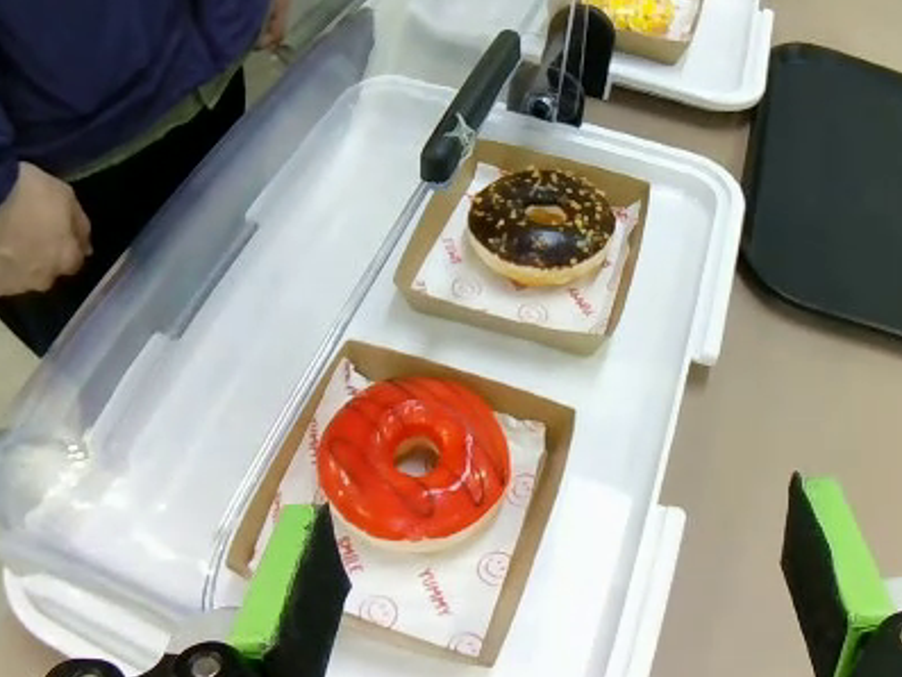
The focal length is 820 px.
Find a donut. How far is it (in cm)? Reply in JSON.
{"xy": [398, 419], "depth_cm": 39.9}
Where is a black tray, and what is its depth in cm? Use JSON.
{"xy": [894, 226], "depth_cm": 58.8}
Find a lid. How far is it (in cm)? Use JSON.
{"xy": [126, 460], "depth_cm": 40.9}
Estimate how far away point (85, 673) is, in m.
0.088
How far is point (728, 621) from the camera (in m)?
0.379
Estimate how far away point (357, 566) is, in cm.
38.3
